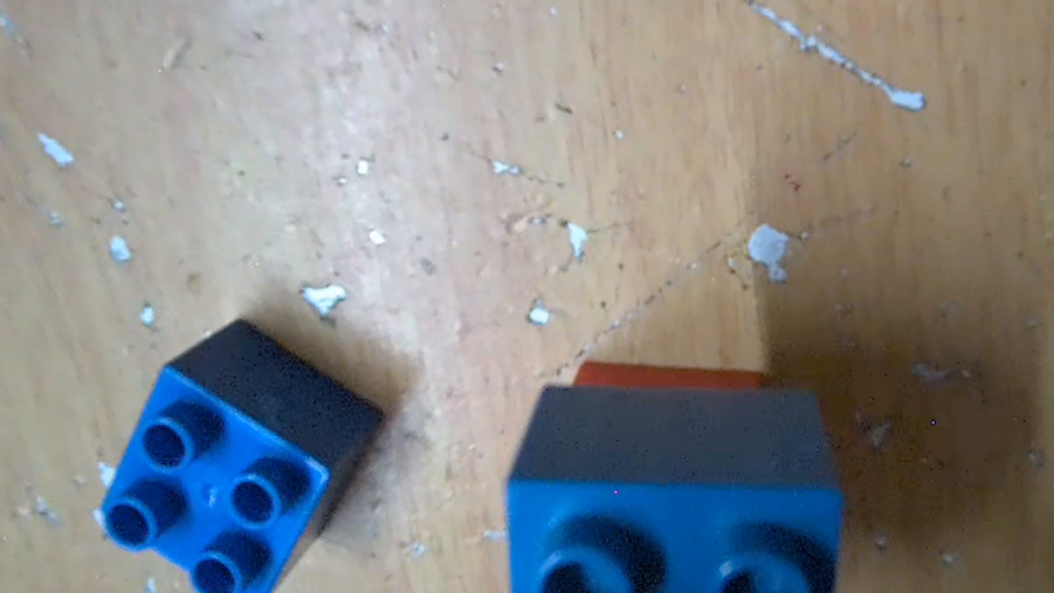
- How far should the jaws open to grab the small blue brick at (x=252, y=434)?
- Around 1.3 in across.
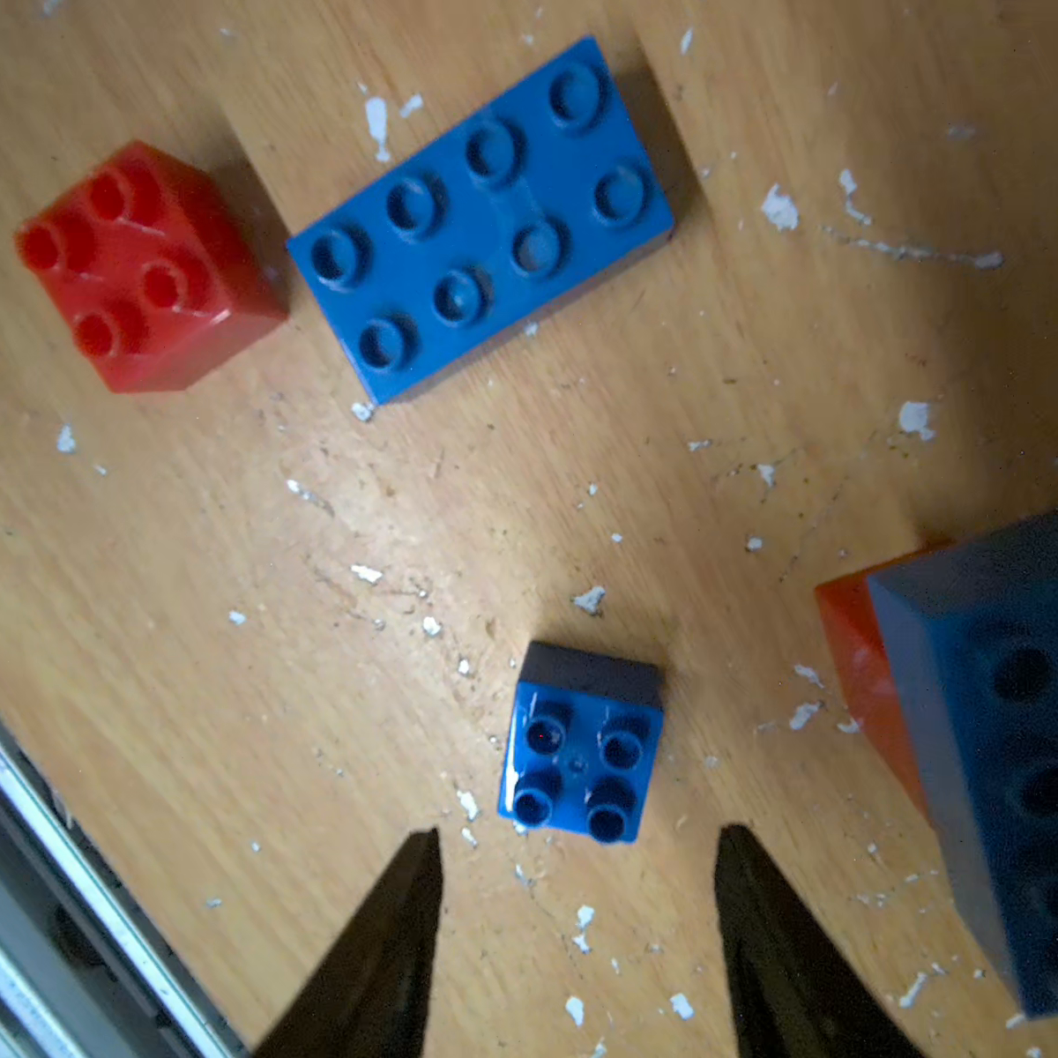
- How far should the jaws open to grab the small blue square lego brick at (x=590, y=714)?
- Around 1.2 in across.
